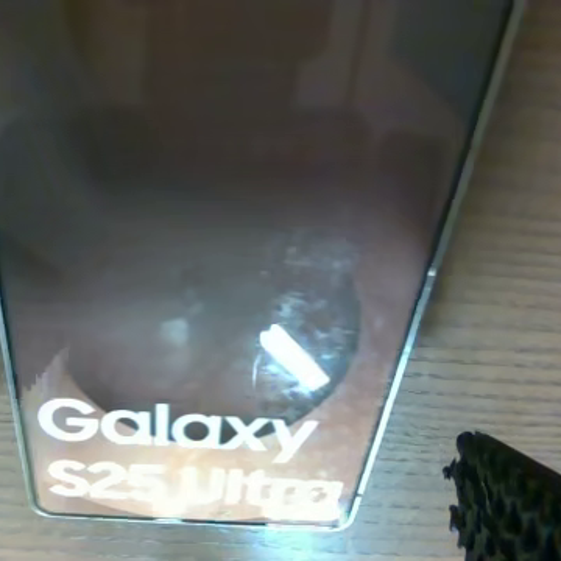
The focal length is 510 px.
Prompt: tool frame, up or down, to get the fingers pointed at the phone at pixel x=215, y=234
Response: Up

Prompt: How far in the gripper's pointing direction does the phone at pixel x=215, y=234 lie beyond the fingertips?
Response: 0.008 meters

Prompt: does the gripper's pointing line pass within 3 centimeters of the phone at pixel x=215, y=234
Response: No

